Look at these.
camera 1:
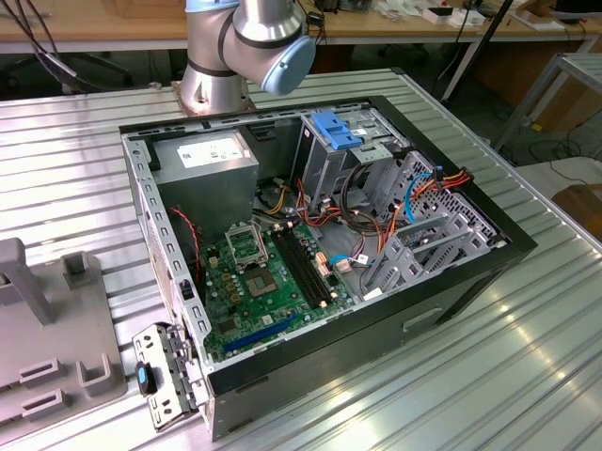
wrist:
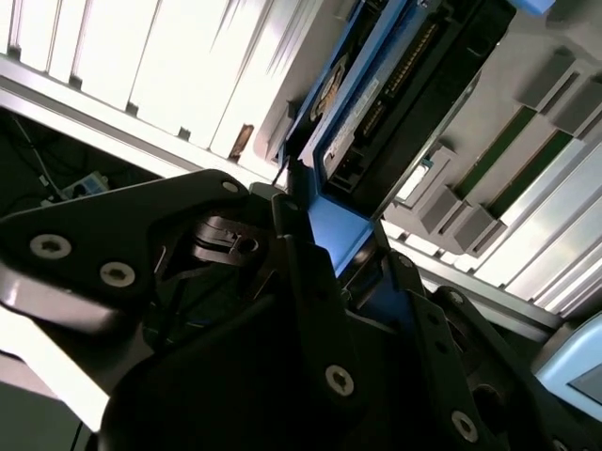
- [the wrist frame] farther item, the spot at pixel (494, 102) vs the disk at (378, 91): the spot at pixel (494, 102)
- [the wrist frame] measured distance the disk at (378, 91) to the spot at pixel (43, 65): 248 mm
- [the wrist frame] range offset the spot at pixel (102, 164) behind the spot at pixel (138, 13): 902 mm
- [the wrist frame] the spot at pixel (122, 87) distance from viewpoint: 259 mm
